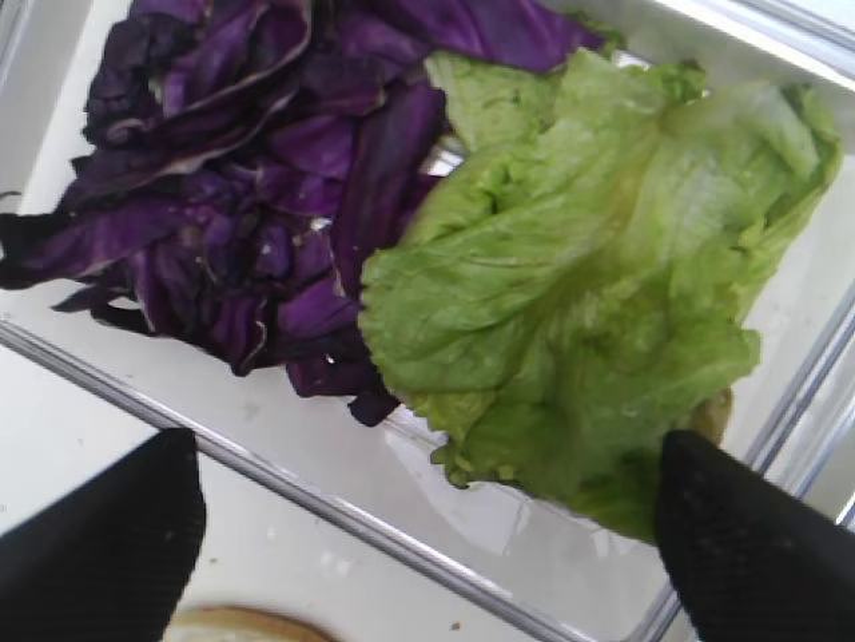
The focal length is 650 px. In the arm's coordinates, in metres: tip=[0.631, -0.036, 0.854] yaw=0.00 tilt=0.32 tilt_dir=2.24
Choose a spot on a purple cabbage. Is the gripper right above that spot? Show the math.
Purple cabbage: at (255, 186)
Going straight down, the gripper lands at: (463, 414)
Gap right in the picture ≈ -0.057 m
Gap up in the picture ≈ 0.055 m
Picture right, in the arm's axes = (cos(yaw), sin(yaw)) = (cos(0.00), sin(0.00)) = (1.000, 0.000)
Picture up, in the arm's axes = (-sin(yaw), cos(yaw)) = (0.000, 1.000)
Move = gap right × picture right + gap up × picture up = -0.057 × (1.000, 0.000) + 0.055 × (0.000, 1.000) = (-0.057, 0.055) m
Goal = tip + move = (0.631, -0.036) + (-0.057, 0.055) = (0.574, 0.019) m
Length of the move = √((-0.057)² + 0.055²) = 0.079 m
Lined up (within 0.02 m)? 0.079 ≥ 0.02, so no
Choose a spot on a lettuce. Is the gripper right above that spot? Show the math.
Lettuce: at (601, 293)
Going straight down, the gripper lands at: (463, 414)
Gap right in the picture ≈ 0.033 m
Gap up in the picture ≈ 0.029 m
Picture right, in the arm's axes = (cos(yaw), sin(yaw)) = (cos(0.00), sin(0.00)) = (1.000, 0.000)
Picture up, in the arm's axes = (-sin(yaw), cos(yaw)) = (0.000, 1.000)
Move = gap right × picture right + gap up × picture up = 0.033 × (1.000, 0.000) + 0.029 × (0.000, 1.000) = (0.033, 0.029) m
Goal = tip + move = (0.631, -0.036) + (0.033, 0.029) = (0.664, -0.007) m
Length of the move = √(0.033² + 0.029²) = 0.044 m
Lined up (within 0.02 m)? 0.044 ≥ 0.02, so no
